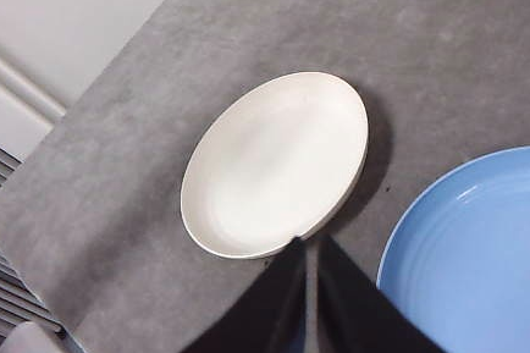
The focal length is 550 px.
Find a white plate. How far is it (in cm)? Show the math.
Position in the image: (272, 169)
Edges: (198, 243), (352, 88)
Size in pixels = √((352 - 198)² + (243 - 88)²) = 218 px
Real size ≈ 19.5 cm
Distance = focal length × real size / size in pixels = 550 × 19.5 / 218 = 49.2 cm
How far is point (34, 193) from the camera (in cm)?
71.4
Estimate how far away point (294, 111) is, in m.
0.551
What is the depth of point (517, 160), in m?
0.385
